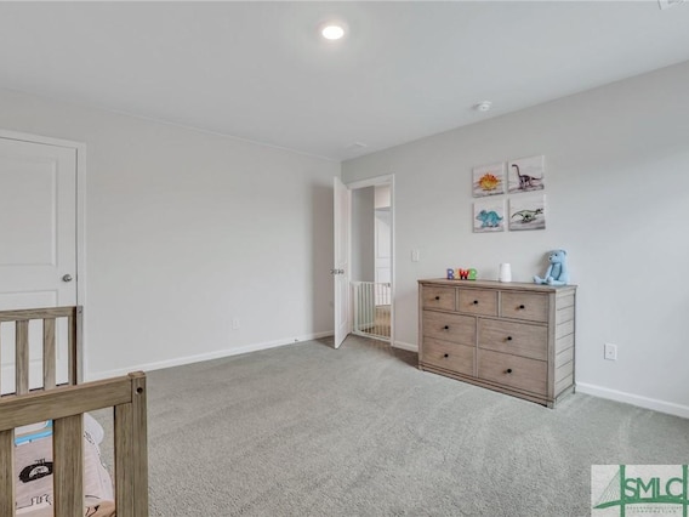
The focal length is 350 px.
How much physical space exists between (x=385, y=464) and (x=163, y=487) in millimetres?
1095

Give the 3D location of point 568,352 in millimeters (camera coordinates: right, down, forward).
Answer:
(1698, 718, 2779)

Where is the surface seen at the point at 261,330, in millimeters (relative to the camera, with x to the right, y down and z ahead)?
(-962, 829, 3999)

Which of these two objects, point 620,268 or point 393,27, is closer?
point 393,27

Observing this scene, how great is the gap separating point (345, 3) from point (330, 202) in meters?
2.98

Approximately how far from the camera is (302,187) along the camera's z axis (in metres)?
4.39

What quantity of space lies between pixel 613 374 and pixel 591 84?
215cm

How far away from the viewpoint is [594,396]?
2763 millimetres

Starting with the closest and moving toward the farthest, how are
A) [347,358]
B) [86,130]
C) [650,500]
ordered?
[650,500], [86,130], [347,358]

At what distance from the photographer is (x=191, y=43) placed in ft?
6.76

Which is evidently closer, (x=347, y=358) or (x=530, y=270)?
(x=530, y=270)

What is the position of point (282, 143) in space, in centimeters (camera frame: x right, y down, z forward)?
(-72, -131, 401)

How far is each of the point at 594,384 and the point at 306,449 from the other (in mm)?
2272

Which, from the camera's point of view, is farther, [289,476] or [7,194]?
[7,194]

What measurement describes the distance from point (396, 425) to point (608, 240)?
2064mm

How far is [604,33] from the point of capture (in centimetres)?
210

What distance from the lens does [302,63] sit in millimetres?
2317

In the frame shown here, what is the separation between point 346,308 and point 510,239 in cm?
214

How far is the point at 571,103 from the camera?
2876 millimetres

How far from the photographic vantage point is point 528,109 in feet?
10.2

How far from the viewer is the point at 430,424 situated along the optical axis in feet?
7.53

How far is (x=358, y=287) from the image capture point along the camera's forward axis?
4.97 metres

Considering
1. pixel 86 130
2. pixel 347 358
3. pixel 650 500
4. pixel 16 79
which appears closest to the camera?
pixel 650 500
